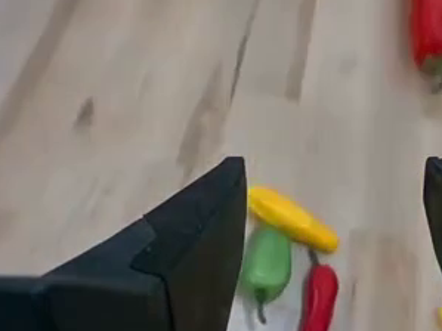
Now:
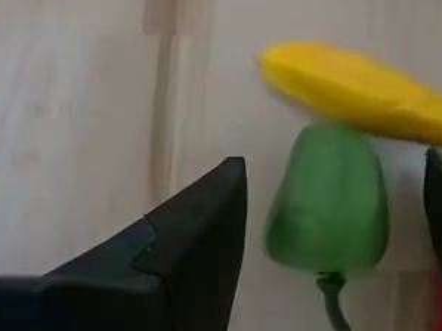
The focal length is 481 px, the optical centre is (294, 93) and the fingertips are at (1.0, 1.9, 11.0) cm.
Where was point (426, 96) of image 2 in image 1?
[313, 223]
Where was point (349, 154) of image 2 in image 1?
[278, 240]
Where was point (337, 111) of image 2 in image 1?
[275, 222]
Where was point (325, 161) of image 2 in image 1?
[267, 242]
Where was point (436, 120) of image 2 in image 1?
[315, 235]
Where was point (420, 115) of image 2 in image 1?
[309, 231]
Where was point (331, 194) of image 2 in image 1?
[272, 254]
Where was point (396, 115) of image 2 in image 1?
[300, 229]
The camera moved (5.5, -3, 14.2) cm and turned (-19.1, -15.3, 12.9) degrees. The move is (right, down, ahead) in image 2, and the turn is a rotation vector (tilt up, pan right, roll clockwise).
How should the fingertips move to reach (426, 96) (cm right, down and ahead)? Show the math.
In image 1: (313, 223)
Lens distortion: small
With the camera's turn undone = (313, 223) rotated by (19.1, 15.3, -12.9) degrees = (455, 40)
Shift in y = 40 - 96 = -56 px
Pixels from centre = 40 - 93 = -53 px
Depth = (focal length · move down - pixels from centre · move ahead) / shift = (481 · (-3) - (-53) · 14.2) / (-56) = (-1443 - (-752.6)) / (-56) = -690.4 / (-56) = 12.3 cm
Right of the camera = (x - centre x) · depth / focal length = (426 - 294) · 12.3 / 481 = 3.4 cm
Down from the camera = (y - centre y) · depth / focal length = (96 - 93) · 12.3 / 481 = 0.1 cm
From the fingertips = (right, down, depth) - fingertips = (3.4, 0.1, 12.3) - (1.0, 1.9, 11.0) = (2.4, -1.8, 1.3) cm
If I closed now, would that point be between the fingertips? no
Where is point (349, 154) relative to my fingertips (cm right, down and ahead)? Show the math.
In image 1: (278, 240)
Lens distortion: small
With the camera's turn undone = (278, 240) rotated by (19.1, 15.3, -12.9) degrees = (422, 63)
Shift in y = 63 - 154 = -91 px
Pixels from centre = 63 - 93 = -30 px
Depth = (focal length · move down - pixels from centre · move ahead) / shift = (481 · (-3) - (-30) · 14.2) / (-91) = (-1443 - (-426)) / (-91) = -1017 / (-91) = 11.2 cm
Right of the camera = (x - centre x) · depth / focal length = (349 - 294) · 11.2 / 481 = 1.3 cm
Down from the camera = (y - centre y) · depth / focal length = (154 - 93) · 11.2 / 481 = 1.4 cm
From the fingertips = (right, down, depth) - fingertips = (1.3, 1.4, 11.2) - (1.0, 1.9, 11.0) = (0.3, -0.5, 0.2) cm
If I closed now, would that point be between the fingertips? yes
